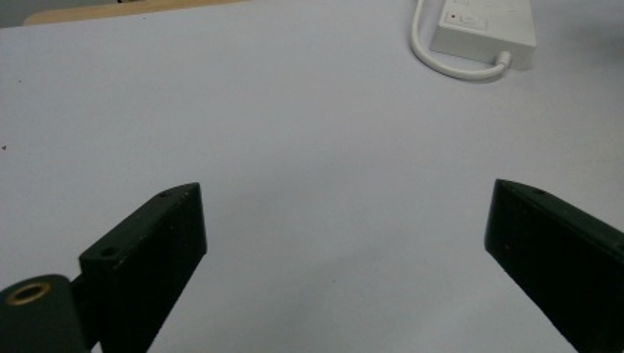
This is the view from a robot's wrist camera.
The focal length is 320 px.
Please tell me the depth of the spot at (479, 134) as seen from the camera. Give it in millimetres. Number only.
229

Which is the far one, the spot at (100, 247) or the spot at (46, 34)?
spot at (46, 34)

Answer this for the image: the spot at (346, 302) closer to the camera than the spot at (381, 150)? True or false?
true

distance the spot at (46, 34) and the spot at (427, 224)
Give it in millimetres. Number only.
368

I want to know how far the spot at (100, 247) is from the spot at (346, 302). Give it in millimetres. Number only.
112

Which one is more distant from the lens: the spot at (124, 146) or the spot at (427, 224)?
spot at (124, 146)

